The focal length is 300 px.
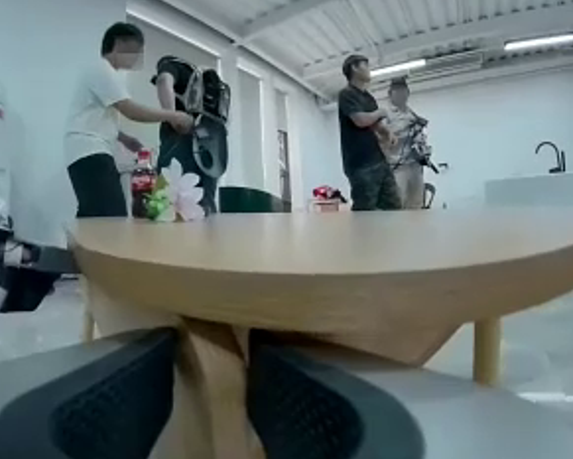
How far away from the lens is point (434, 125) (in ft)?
16.586

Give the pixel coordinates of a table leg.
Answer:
(211, 450)

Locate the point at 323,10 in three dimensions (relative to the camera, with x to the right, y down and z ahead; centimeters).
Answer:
(61.4, -279.2, 333.1)

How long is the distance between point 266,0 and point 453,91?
368.4 centimetres

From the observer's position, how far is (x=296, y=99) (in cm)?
515.9

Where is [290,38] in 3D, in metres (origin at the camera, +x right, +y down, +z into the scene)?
(0.166, -2.814, 3.944)

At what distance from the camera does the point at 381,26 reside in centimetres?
376.3

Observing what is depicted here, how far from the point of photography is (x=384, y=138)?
7.642 feet

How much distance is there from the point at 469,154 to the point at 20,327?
19.592 feet

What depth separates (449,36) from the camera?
3748 mm

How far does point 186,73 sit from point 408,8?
132.91 inches

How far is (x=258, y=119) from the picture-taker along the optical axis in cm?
441.9

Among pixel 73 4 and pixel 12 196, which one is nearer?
pixel 12 196

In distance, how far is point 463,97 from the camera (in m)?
4.743

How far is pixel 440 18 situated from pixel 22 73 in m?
5.042

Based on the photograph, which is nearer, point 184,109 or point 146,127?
point 184,109

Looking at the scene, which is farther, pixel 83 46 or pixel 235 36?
pixel 235 36

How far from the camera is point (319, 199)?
179.42 inches
